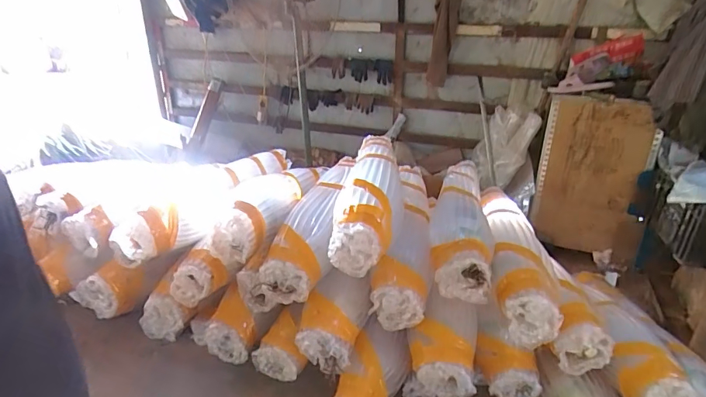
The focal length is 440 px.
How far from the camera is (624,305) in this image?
1.26m

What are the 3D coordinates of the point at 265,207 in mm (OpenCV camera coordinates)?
(-251, 26, 1265)

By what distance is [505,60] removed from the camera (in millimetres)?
1992

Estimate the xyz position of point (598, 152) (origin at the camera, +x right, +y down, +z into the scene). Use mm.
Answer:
(939, -176, 1683)

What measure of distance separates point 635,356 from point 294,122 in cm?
181.8

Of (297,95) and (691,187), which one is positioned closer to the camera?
(691,187)

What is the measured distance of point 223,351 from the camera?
51.04 inches

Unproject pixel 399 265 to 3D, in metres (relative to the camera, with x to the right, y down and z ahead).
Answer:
(0.127, 0.185, 1.213)

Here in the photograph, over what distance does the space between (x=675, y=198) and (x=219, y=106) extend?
2.06 meters

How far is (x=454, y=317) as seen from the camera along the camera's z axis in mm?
1233

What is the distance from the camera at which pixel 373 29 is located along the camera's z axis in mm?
1929

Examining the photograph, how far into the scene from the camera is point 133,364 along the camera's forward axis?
135.1 centimetres

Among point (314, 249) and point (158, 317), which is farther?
point (158, 317)

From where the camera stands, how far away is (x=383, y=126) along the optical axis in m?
2.27

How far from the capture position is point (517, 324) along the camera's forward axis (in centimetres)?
103.5

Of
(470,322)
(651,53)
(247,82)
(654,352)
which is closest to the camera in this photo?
(654,352)

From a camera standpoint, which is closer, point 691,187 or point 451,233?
point 451,233

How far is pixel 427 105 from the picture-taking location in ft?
6.95

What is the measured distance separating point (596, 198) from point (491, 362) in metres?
0.96

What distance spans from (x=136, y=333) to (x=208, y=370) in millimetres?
294

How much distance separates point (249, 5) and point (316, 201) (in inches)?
39.38

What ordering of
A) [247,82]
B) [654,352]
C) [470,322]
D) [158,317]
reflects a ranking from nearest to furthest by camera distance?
[654,352] → [470,322] → [158,317] → [247,82]

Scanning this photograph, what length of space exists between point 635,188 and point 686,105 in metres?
0.35
